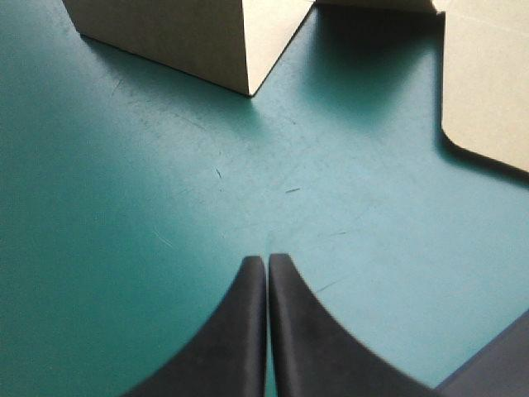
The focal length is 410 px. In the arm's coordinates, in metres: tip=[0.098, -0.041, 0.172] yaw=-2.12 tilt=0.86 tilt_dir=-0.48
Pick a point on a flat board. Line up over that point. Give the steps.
Flat board: pixel (488, 83)
Spot straight below the gripper: (284, 336)
Gap right in the image ~ 0.143 m
Gap up in the image ~ 0.152 m
Image right, in the arm's axes = (cos(yaw), sin(yaw)) = (cos(-2.12), sin(-2.12)) = (-0.522, -0.853)
Image up, in the arm's axes = (-sin(yaw), cos(yaw)) = (0.853, -0.522)
Move = gap right * image right + gap up * image up = 0.143 * (-0.522, -0.853) + 0.152 * (0.853, -0.522) = (0.055, -0.201) m
New position = tip + move = (0.098, -0.041) + (0.055, -0.201) = (0.153, -0.242) m
Distance to move = sqrt(0.055**2 + (-0.201)**2) = 0.208 m
Lined up before moving (within 0.02 m)? 0.208 >= 0.02, so no
